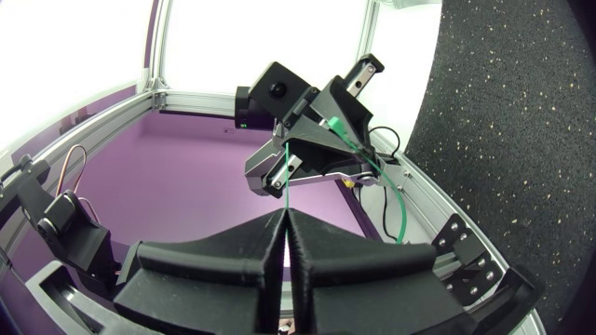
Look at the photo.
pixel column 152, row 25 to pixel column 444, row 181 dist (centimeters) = 94.9
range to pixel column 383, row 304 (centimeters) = 3.3
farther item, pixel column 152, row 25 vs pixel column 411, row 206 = pixel column 152, row 25
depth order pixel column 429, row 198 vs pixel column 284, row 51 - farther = pixel column 284, row 51
